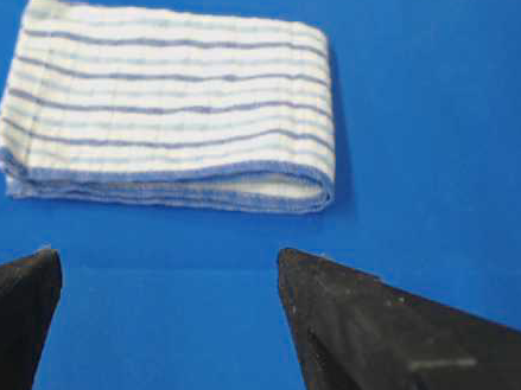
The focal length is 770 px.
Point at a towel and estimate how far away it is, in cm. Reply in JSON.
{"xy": [166, 103], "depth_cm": 42.2}
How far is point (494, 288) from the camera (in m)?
0.359
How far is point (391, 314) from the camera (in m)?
0.105
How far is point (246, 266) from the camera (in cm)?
36.7
